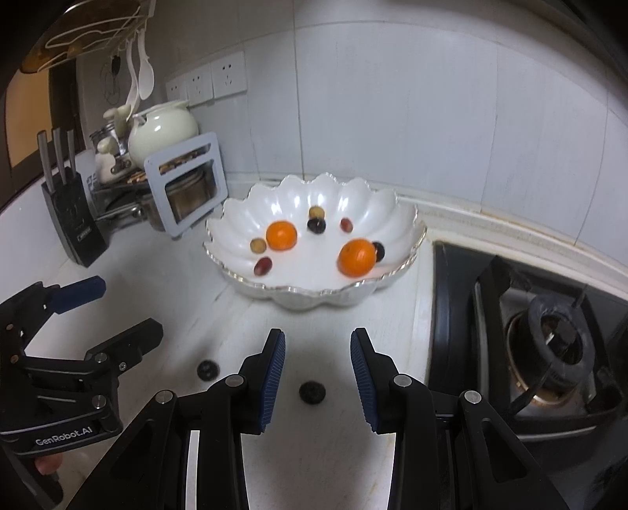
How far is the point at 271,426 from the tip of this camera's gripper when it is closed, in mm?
113

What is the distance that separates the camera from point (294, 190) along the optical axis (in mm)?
405

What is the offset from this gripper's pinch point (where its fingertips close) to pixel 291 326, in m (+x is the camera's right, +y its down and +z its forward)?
(-0.029, 0.026, 0.125)

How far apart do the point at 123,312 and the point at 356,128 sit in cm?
47.1

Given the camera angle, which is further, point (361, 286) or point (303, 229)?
point (303, 229)

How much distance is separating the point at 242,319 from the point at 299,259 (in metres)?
0.12

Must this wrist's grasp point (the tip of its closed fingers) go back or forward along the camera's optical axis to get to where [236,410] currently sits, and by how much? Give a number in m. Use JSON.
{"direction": "back", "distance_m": 0.063}

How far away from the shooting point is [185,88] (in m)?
0.38

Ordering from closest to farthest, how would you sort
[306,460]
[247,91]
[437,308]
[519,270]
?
[306,460]
[437,308]
[519,270]
[247,91]

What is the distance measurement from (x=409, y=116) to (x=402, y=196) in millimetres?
147

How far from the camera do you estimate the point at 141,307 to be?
0.28 metres

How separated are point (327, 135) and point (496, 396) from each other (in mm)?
436

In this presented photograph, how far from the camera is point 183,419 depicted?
0.06m

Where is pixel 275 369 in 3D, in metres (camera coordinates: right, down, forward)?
(-0.018, 0.042, 0.095)

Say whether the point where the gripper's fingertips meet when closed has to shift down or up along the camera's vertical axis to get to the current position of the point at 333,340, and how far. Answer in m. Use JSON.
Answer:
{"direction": "down", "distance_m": 0.037}

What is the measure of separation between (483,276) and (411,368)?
145 millimetres

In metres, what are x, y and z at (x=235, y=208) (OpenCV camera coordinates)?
(-0.127, -0.093, 0.351)

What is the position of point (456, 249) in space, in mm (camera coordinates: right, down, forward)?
(219, -30, 338)

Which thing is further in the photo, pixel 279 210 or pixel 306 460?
pixel 279 210

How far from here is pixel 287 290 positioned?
197 millimetres

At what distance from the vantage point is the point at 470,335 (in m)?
0.22

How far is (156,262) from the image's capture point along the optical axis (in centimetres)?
35.8

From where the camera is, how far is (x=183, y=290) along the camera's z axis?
0.987 ft

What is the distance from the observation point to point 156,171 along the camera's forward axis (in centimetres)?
31.2

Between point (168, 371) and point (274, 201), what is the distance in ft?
1.00

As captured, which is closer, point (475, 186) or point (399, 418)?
point (399, 418)

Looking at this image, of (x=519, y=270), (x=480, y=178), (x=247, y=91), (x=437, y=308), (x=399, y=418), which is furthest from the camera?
(x=247, y=91)
